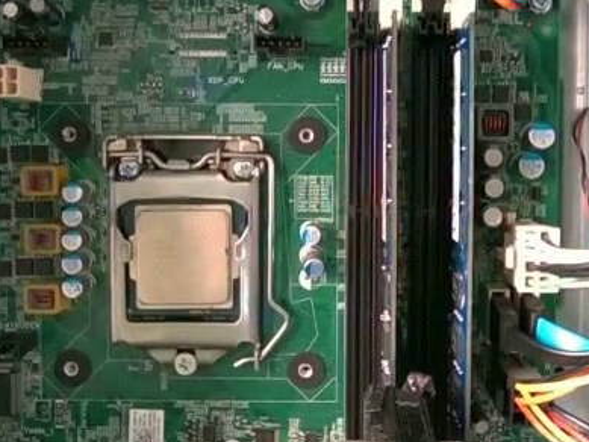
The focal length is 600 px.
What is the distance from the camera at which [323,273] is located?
7.64 inches

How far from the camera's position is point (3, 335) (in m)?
0.205

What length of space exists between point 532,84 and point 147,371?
154mm

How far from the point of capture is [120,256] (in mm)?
194

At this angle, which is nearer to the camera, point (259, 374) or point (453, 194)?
point (453, 194)

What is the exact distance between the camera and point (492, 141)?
179 millimetres

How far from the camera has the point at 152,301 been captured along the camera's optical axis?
0.636ft

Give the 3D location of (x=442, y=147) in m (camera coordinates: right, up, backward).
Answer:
(0.045, 0.022, -0.176)

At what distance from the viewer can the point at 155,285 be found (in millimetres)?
193

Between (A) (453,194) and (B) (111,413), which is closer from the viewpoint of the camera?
(A) (453,194)

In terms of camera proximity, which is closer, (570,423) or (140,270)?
(570,423)

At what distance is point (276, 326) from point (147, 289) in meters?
0.042

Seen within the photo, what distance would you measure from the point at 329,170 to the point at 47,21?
10.0 cm

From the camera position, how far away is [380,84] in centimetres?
18.5

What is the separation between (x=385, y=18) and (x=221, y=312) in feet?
0.345

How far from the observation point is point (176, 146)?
0.193 m

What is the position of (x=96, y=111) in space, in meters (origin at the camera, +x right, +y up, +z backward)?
(-0.063, 0.035, -0.196)
